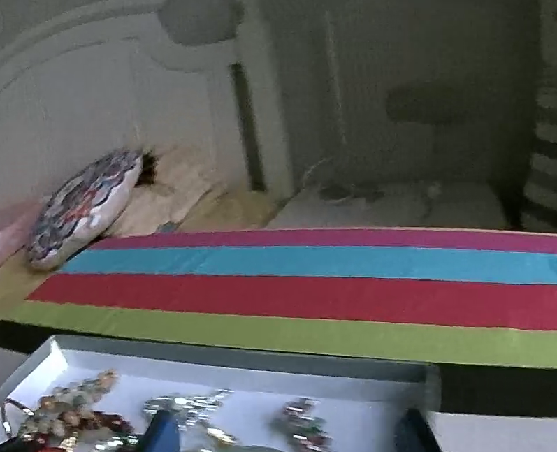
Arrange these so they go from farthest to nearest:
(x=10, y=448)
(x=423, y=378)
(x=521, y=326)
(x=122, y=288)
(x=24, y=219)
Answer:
(x=24, y=219), (x=122, y=288), (x=521, y=326), (x=423, y=378), (x=10, y=448)

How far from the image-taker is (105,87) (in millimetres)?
1254

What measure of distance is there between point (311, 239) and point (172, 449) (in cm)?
38.4

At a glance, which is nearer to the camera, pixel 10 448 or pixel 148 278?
pixel 10 448

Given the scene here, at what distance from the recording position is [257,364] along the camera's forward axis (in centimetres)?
25.5

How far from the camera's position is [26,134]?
4.734 feet

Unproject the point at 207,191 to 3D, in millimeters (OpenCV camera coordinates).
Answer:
(-193, -97, 1172)

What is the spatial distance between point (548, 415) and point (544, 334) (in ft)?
0.268

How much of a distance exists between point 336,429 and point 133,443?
0.118 meters

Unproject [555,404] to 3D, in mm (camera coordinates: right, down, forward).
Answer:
(167, 99, 202)

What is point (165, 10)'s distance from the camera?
110.8 centimetres

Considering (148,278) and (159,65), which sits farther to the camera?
(159,65)

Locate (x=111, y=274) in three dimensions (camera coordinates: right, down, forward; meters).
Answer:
(-0.199, 0.052, 0.486)

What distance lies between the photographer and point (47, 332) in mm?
389

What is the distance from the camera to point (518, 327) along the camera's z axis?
27.6 centimetres

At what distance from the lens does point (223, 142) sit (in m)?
1.206

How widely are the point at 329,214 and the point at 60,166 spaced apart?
1054 mm

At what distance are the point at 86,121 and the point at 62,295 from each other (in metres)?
1.046

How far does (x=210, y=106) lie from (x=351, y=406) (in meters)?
1.068

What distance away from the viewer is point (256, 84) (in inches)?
43.35

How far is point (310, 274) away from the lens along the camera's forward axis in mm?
401

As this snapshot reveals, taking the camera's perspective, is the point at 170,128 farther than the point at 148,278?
Yes

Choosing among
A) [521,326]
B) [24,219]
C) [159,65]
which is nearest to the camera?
[521,326]
